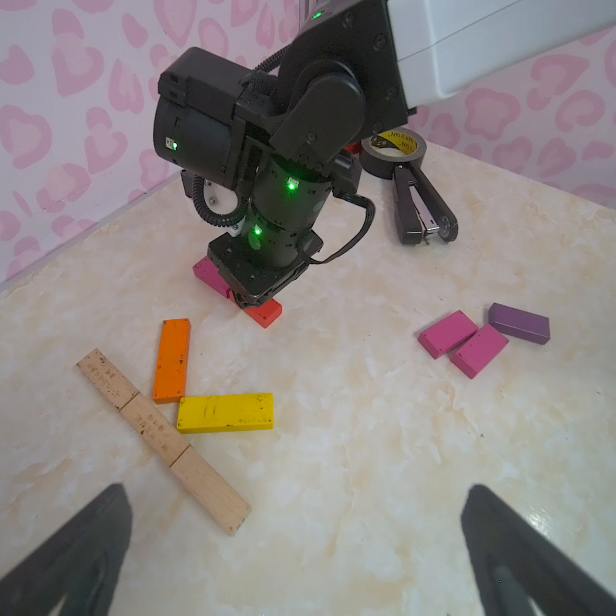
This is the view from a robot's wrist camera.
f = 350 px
Which of these is nearer to the robot's fingertips: the yellow block at (x=223, y=411) or the orange block at (x=172, y=361)? The yellow block
